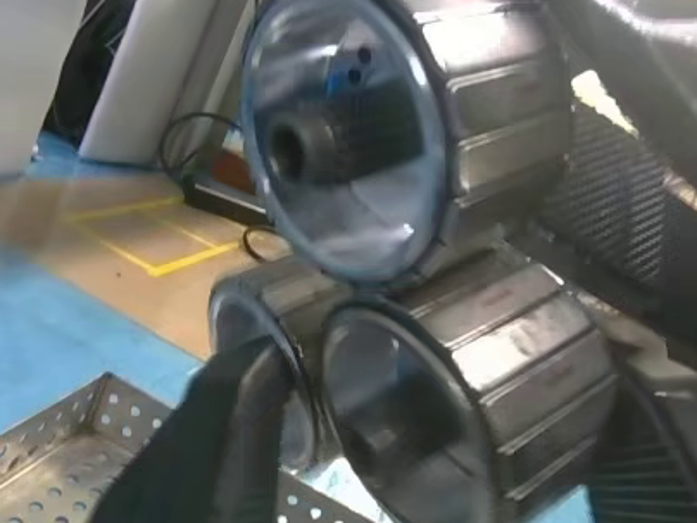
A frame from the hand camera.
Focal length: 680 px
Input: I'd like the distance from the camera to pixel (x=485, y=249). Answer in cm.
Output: 8.6 cm
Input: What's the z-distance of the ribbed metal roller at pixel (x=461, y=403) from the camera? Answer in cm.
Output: 7.4 cm
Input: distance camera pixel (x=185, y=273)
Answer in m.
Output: 0.706 m
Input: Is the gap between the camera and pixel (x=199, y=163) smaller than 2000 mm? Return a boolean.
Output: true
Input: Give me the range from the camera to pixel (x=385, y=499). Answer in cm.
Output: 9.1 cm
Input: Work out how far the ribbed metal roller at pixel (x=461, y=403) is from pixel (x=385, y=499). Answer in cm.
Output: 2.5 cm
